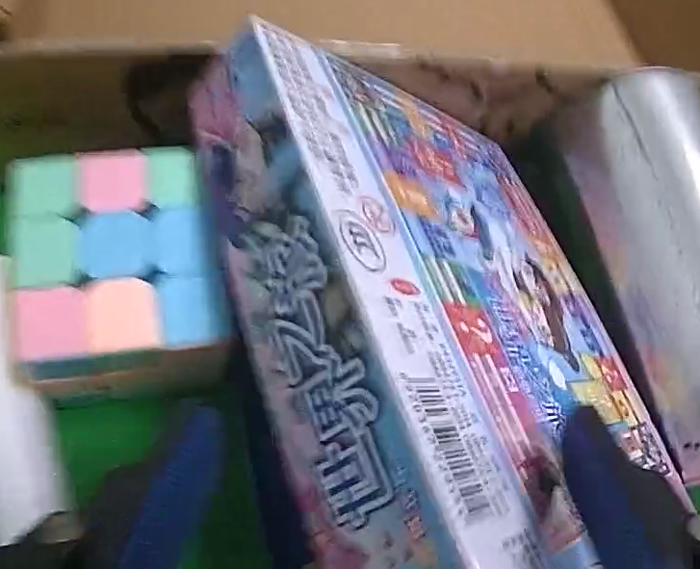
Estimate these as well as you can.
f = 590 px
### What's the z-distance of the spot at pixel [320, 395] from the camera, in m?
About 0.114 m

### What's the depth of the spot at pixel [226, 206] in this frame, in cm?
About 13.8 cm

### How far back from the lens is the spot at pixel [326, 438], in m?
About 0.112 m

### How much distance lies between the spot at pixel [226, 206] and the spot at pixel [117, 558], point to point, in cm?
About 8.8 cm

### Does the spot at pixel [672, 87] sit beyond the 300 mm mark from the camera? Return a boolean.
False

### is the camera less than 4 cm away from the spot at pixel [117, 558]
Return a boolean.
False

